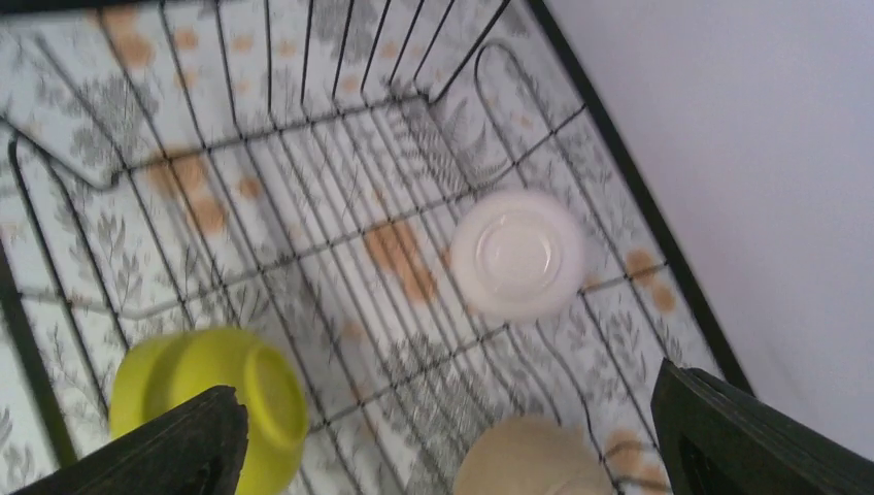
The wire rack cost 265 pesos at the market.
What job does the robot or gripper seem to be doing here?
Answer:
It seems to be handling dishes on a wire drying rack.
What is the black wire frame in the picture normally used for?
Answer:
It is normally used for holding dishes while they drain and dry.
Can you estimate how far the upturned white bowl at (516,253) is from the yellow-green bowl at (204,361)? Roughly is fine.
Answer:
Close to 203 mm.
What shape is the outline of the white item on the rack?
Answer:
Round, like a circle.
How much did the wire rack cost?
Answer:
265 pesos
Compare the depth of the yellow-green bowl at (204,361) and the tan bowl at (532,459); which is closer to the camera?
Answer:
the yellow-green bowl
